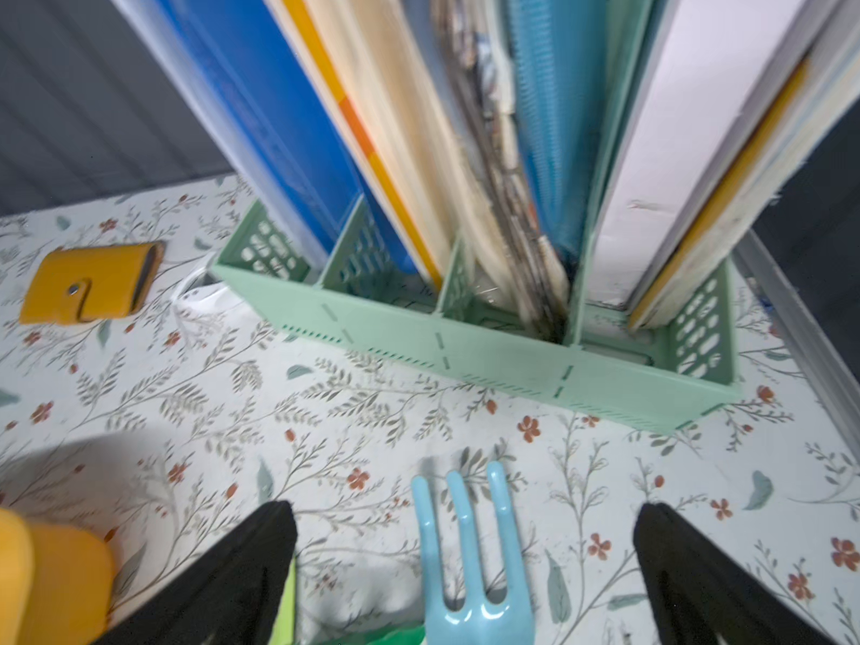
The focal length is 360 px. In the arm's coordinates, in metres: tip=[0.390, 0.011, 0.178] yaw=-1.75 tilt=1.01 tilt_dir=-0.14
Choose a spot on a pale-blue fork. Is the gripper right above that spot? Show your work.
Pale-blue fork: at (469, 557)
Where the gripper would land: (488, 540)
Gap right in the image: about -0.013 m
Gap up in the image: about -0.008 m
Image right, in the arm's axes = (cos(yaw), sin(yaw)) = (cos(-1.75), sin(-1.75)) = (-0.178, -0.984)
Image up, in the arm's axes = (-sin(yaw), cos(yaw)) = (0.984, -0.178)
Move = gap right * image right + gap up * image up = -0.013 * (-0.178, -0.984) + (-0.008) * (0.984, -0.178) = (-0.006, 0.014) m
Target = tip + move = (0.390, 0.011) + (-0.006, 0.014) = (0.384, 0.025) m
Length of the move = sqrt((-0.006)^2 + 0.014^2) = 0.015 m
Lined up (within 0.02 m)? 0.015 < 0.02, so yes
